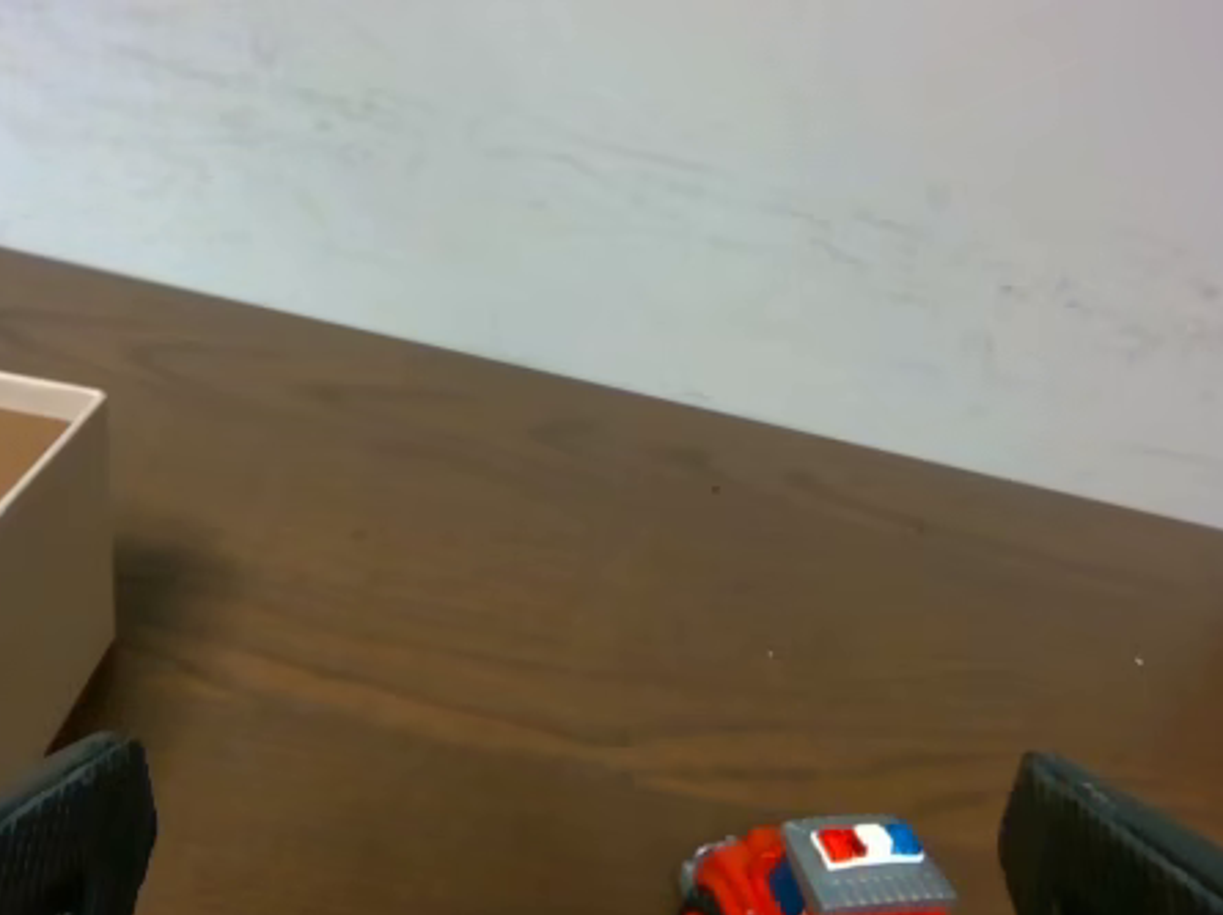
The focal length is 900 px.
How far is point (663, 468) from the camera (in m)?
0.536
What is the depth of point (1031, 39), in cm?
50.3
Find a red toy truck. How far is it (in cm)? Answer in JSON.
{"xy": [820, 897], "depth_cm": 21.8}
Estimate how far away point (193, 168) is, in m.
0.554
